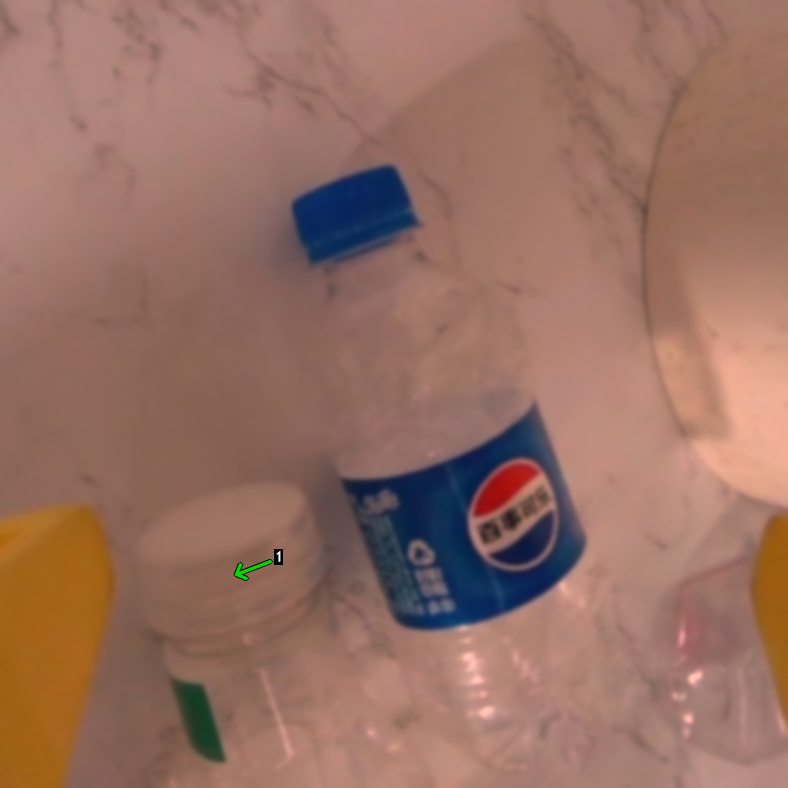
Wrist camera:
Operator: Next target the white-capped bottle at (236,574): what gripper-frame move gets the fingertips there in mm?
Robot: 41 millimetres to the left, 55 millimetres down, 44 millimetres forward
